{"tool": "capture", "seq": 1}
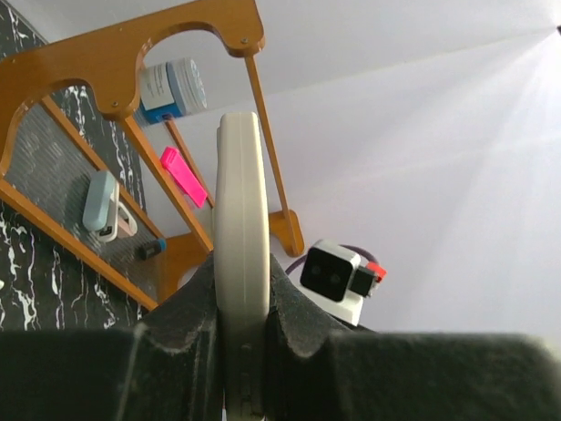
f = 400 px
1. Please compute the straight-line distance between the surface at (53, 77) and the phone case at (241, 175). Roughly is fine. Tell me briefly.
Somewhere around 16 in.
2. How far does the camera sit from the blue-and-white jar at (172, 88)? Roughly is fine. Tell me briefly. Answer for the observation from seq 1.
Roughly 17 in.
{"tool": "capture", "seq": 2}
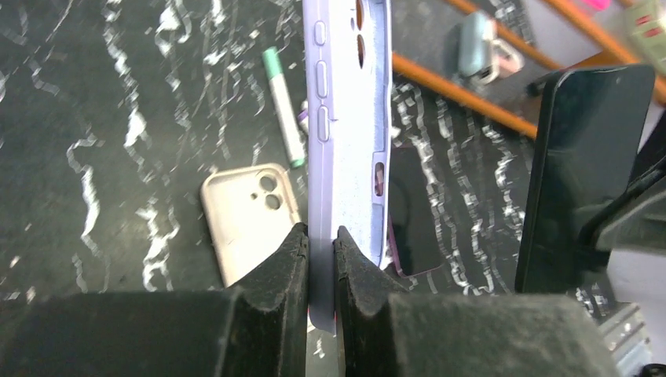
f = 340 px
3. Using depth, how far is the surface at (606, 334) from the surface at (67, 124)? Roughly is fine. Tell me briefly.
I get 31 in.
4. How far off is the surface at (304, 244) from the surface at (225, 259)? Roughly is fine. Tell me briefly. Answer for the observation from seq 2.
Best guess: 7 in.
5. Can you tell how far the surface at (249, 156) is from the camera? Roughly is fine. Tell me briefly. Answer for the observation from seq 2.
That's 12 in.
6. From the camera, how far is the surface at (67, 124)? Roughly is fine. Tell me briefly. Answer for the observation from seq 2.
10 in.
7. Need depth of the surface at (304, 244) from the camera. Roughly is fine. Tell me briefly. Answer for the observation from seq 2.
5 in or so.
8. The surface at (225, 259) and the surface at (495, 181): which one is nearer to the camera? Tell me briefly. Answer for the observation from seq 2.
the surface at (225, 259)
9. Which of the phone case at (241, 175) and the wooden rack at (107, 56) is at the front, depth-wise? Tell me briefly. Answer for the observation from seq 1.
The phone case is nearer.
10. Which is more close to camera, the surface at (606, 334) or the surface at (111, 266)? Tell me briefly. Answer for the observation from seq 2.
It's the surface at (111, 266).
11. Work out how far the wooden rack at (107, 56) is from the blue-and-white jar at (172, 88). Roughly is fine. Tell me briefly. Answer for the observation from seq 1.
Straight line: 3 in.
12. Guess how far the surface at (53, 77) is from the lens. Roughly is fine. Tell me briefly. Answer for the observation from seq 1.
It's roughly 16 in from the lens.
